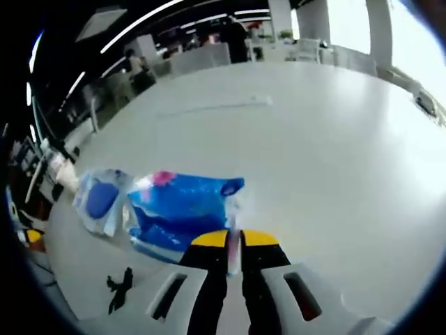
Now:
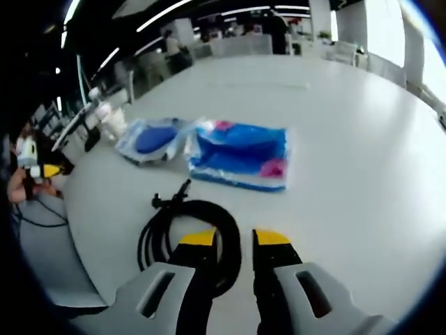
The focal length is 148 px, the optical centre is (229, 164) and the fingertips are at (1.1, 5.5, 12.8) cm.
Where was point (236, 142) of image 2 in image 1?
[170, 212]
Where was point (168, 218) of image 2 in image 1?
[122, 298]
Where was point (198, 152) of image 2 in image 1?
[137, 222]
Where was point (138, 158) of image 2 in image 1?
[89, 227]
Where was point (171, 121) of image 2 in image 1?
[115, 173]
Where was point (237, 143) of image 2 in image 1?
[170, 215]
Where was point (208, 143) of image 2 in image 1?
[142, 213]
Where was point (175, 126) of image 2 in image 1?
[117, 183]
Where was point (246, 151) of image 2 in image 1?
[181, 224]
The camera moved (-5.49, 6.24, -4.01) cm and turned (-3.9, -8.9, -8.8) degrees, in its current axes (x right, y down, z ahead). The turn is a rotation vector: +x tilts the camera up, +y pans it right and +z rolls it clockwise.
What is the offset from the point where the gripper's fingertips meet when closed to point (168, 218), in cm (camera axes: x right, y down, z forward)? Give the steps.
In image 1: (122, 298)
Lens distortion: too large to triangulate
Depth ≈ 14.8 cm
Right of the camera ≈ -6.9 cm
Down from the camera ≈ 6.1 cm
From the fingertips = (right, down, depth) - fingertips = (-6.9, 6.1, 14.8) - (1.1, 5.5, 12.8) = (-8.0, 0.6, 2.0) cm
Between the fingers? no
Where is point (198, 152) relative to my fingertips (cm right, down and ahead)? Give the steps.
In image 1: (137, 222)
Lens distortion: too large to triangulate
Depth ≈ 20.6 cm
Right of the camera = (x - centre x) * depth / focal length = (198 - 229) * 20.6 / 148 = -4.3 cm
Down from the camera = (y - centre y) * depth / focal length = (152 - 164) * 20.6 / 148 = -1.7 cm
From the fingertips = (right, down, depth) - fingertips = (-4.3, -1.7, 20.6) - (1.1, 5.5, 12.8) = (-5.4, -7.2, 7.8) cm
Between the fingers? no
